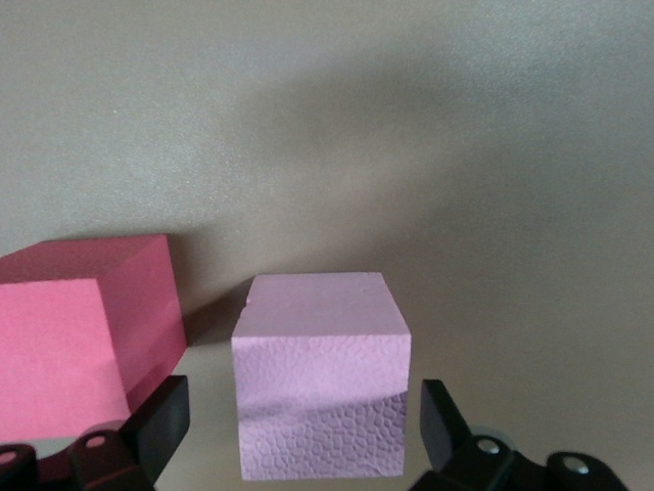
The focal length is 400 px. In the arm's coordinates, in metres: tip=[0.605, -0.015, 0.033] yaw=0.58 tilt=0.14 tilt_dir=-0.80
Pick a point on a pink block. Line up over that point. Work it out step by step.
Pink block: at (322, 372)
Going straight down, the gripper lands at: (305, 399)
Gap right in the picture ≈ 0.008 m
Gap up in the picture ≈ 0.026 m
Picture right, in the arm's axes = (cos(yaw), sin(yaw)) = (cos(0.58), sin(0.58)) = (0.836, 0.548)
Picture up, in the arm's axes = (-sin(yaw), cos(yaw)) = (-0.548, 0.836)
Move = gap right × picture right + gap up × picture up = 0.008 × (0.836, 0.548) + 0.026 × (-0.548, 0.836) = (-0.008, 0.026) m
Target = tip + move = (0.605, -0.015) + (-0.008, 0.026) = (0.597, 0.011) m
Length of the move = √((-0.008)² + 0.026²) = 0.027 m
Lined up before the move (within 0.02 m)? 0.027 ≥ 0.02, so no
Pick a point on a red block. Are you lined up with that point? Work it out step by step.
Red block: at (83, 338)
Going straight down, the gripper lands at: (305, 399)
Gap right in the picture ≈ -0.072 m
Gap up in the picture ≈ 0.041 m
Picture right, in the arm's axes = (cos(yaw), sin(yaw)) = (cos(0.58), sin(0.58)) = (0.836, 0.548)
Picture up, in the arm's axes = (-sin(yaw), cos(yaw)) = (-0.548, 0.836)
Move = gap right × picture right + gap up × picture up = -0.072 × (0.836, 0.548) + 0.041 × (-0.548, 0.836) = (-0.083, -0.005) m
Target = tip + move = (0.605, -0.015) + (-0.083, -0.005) = (0.522, -0.020) m
Length of the move = √((-0.083)² + (-0.005)²) = 0.083 m
Lined up (within 0.02 m)? 0.083 ≥ 0.02, so no
